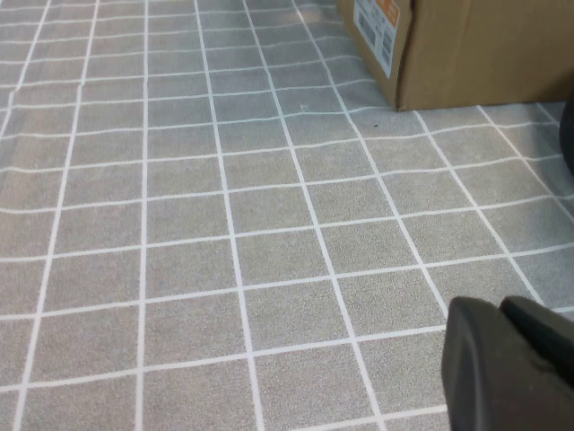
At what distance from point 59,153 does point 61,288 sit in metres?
0.121

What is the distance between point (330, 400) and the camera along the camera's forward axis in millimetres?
231

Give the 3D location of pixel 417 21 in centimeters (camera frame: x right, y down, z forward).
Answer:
(8.5, -13.2, 35.1)

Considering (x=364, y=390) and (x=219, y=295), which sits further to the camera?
(x=219, y=295)

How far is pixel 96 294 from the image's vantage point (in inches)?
10.74

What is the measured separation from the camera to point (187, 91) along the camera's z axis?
421mm

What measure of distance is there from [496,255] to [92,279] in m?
0.212

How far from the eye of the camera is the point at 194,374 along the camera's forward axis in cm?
23.9

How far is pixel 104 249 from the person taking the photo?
0.296 meters

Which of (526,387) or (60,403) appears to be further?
(60,403)

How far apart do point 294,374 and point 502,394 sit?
173mm

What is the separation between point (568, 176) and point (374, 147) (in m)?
0.121

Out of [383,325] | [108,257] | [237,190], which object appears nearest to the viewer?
[383,325]

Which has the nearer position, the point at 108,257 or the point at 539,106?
the point at 108,257

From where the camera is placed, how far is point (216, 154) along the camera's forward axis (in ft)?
1.181

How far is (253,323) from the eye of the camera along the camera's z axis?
260 millimetres

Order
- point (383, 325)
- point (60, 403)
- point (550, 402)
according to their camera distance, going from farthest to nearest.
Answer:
1. point (383, 325)
2. point (60, 403)
3. point (550, 402)

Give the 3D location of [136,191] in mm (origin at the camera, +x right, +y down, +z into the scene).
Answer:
(-89, -22, 332)

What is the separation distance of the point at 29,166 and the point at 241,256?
16.0 centimetres

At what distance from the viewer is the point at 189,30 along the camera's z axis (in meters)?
0.498

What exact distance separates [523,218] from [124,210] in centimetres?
23.0

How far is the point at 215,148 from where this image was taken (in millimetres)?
365

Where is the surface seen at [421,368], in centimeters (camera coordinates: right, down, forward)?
(6.1, 6.2, 24.2)
